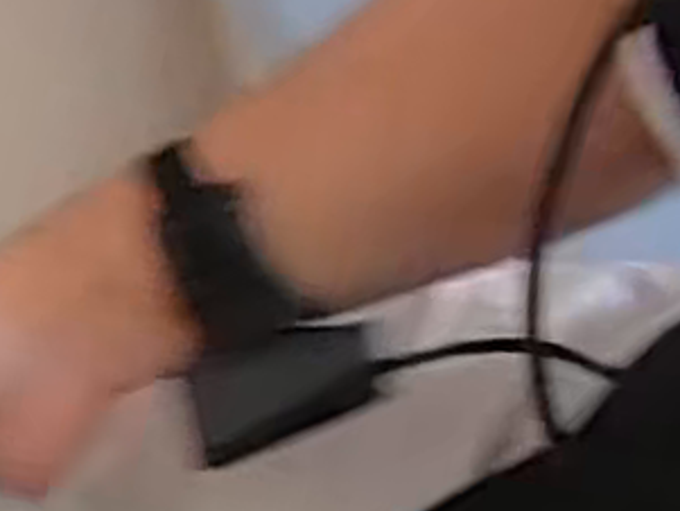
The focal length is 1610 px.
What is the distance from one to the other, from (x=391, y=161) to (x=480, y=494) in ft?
0.42

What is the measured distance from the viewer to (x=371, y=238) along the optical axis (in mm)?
549

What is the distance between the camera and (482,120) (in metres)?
0.54

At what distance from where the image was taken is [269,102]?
1.779 ft

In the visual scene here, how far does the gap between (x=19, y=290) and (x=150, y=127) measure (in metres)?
1.13

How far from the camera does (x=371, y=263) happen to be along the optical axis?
552 mm

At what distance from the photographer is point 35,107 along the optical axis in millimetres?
1642

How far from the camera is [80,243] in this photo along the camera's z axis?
1.759 feet

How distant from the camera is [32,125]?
165.5cm

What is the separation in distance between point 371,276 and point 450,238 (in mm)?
29

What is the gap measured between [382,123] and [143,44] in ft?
3.58

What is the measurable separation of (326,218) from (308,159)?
2.1 centimetres

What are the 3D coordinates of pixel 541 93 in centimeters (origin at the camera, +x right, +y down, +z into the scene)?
(6.3, -5.2, 53.9)

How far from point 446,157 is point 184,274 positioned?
9.4 centimetres

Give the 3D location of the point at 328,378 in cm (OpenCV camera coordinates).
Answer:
(-0.4, 4.1, 53.9)

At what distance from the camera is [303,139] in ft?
1.77

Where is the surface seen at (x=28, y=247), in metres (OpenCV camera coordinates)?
(-0.104, -0.003, 0.535)

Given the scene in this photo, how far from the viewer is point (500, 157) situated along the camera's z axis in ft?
1.78
